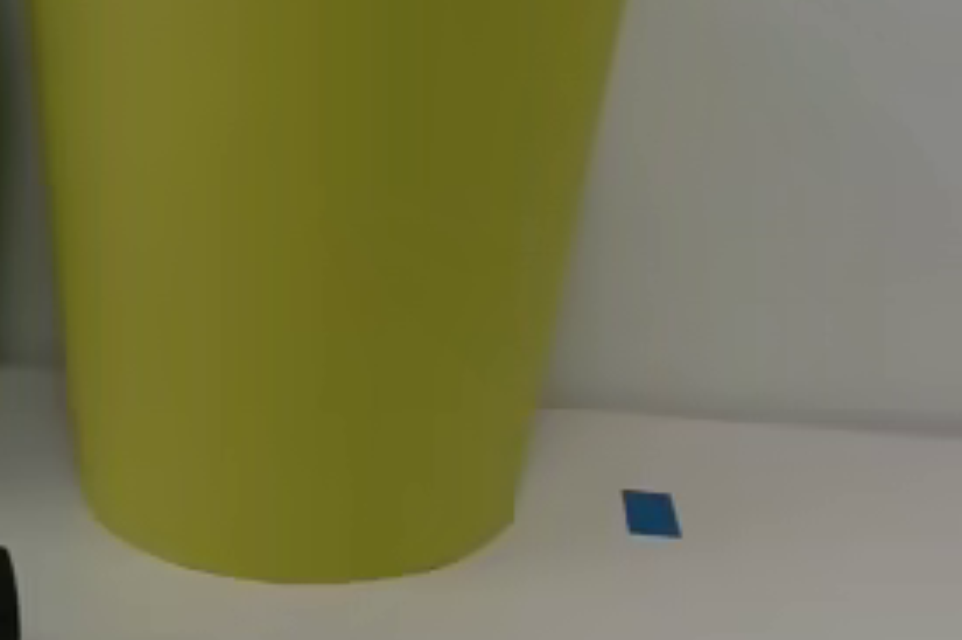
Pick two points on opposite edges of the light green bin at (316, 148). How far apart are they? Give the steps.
True size ~ 16.4 cm
Edges: (47, 153), (570, 222)
Apparent size = sqrt((570 - 47)**2 + (222 - 153)**2) = 528 px
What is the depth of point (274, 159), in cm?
38.0
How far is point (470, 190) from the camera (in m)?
0.40
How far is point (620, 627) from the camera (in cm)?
43.4
